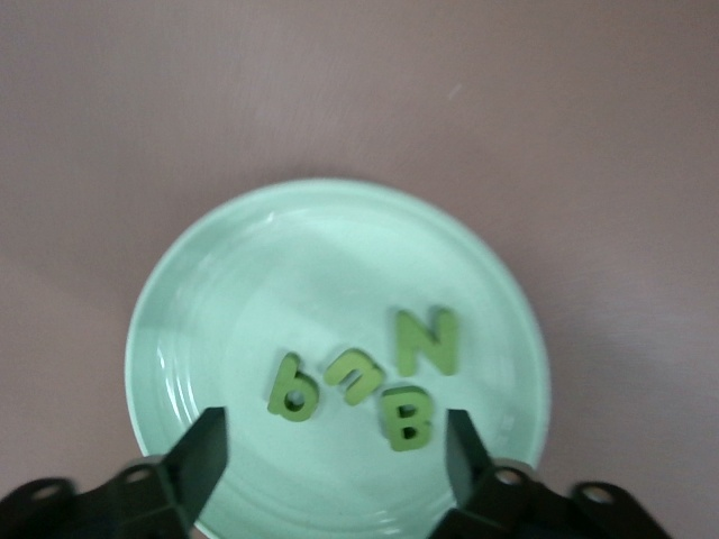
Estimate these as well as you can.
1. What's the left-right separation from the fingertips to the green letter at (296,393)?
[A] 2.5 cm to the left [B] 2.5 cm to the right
[A] 2.5 cm to the left
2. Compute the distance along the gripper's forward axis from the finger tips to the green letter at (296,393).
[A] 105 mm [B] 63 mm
[B] 63 mm
